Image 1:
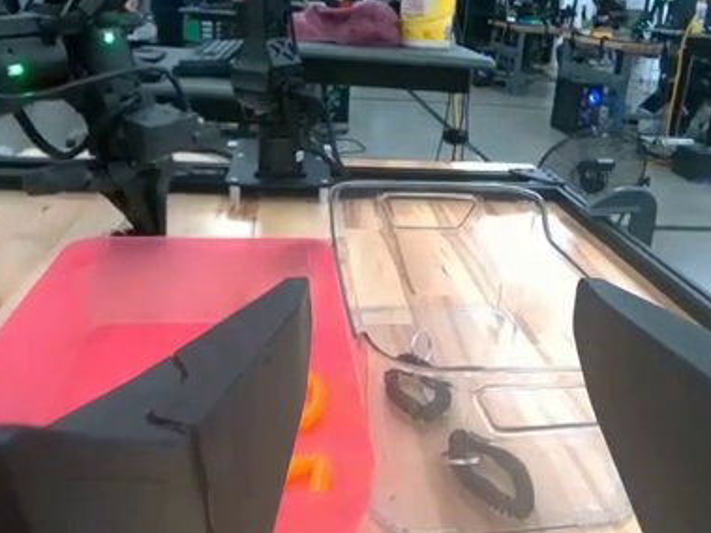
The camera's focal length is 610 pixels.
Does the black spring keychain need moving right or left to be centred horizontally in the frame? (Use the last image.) left
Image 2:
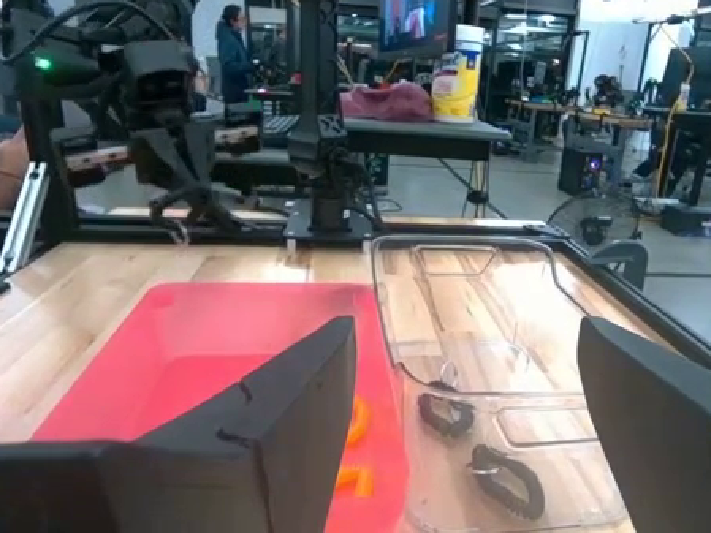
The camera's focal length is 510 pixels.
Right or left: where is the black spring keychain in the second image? right
